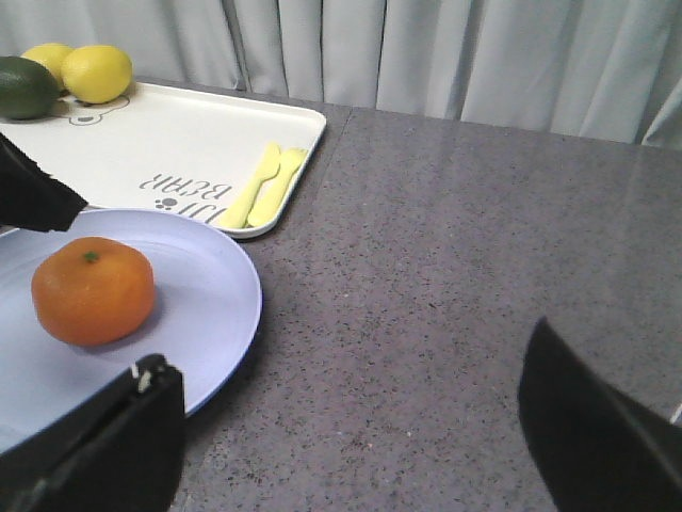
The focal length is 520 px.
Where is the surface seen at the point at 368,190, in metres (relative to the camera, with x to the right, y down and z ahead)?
(0.031, -0.055, 0.537)

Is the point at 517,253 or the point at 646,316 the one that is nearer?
the point at 646,316

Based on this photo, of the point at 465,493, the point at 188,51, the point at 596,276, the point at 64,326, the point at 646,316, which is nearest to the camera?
the point at 465,493

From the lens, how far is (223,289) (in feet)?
1.29

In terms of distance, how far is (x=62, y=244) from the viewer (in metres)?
0.42

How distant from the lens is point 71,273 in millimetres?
323

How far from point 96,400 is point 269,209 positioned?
0.40 metres

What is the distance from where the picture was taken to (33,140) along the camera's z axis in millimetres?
565

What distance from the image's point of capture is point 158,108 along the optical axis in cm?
64.6

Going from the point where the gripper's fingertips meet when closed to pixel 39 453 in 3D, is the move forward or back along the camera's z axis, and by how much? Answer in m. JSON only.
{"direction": "back", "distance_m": 0.040}

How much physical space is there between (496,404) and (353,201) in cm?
24.7

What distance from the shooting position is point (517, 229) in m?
0.50

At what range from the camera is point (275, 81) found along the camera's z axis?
703 mm

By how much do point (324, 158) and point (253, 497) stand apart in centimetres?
38.0

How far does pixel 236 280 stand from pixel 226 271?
15mm

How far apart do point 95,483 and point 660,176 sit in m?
0.67

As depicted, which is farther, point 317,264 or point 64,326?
point 317,264

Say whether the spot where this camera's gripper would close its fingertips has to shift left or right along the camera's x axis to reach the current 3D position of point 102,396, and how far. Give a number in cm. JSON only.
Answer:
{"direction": "left", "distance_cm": 4.4}

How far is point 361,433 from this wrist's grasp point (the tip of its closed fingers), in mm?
218

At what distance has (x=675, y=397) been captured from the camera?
0.36 m

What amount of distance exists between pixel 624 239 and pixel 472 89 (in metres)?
0.27

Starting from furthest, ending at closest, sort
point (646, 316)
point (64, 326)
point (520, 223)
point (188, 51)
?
point (188, 51)
point (520, 223)
point (646, 316)
point (64, 326)

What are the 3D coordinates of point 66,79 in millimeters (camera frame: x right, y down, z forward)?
(-311, -188, 608)

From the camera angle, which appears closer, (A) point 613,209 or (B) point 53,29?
(A) point 613,209

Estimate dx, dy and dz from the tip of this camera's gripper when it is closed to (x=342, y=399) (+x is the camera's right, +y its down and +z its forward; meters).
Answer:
(0.000, 0.068, 0.220)

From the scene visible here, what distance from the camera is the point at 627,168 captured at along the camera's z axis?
2.009 ft

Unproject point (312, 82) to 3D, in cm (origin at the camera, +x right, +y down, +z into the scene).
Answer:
(-3.3, -21.2, 69.5)
